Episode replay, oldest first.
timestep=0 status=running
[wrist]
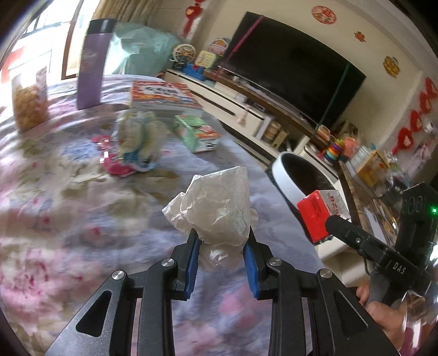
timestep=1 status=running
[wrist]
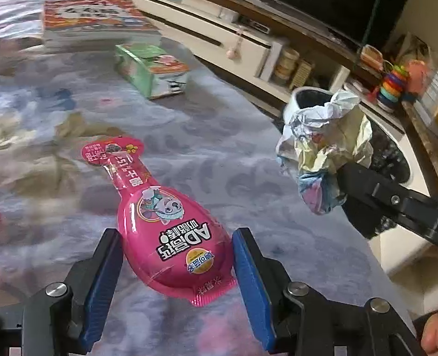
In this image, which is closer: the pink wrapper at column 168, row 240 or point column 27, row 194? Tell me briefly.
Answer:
Looks like the pink wrapper at column 168, row 240.
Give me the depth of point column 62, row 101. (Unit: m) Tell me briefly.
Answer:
Roughly 0.223 m.
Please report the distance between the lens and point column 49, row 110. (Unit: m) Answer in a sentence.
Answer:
That's 0.210 m.
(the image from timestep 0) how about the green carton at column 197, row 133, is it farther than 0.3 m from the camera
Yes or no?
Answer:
No.
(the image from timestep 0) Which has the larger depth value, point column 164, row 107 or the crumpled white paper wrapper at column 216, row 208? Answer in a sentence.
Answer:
I think point column 164, row 107.
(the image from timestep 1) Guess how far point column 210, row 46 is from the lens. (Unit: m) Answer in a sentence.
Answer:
It's roughly 1.342 m from the lens.
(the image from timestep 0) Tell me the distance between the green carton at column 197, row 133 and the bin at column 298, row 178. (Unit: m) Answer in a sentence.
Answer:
I get 0.300 m.
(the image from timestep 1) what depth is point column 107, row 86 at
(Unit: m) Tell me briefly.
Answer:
Estimated at 0.260 m.
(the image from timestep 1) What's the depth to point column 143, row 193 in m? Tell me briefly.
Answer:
Close to 0.124 m.
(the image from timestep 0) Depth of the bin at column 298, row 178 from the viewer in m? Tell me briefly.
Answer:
Looks like 0.419 m.
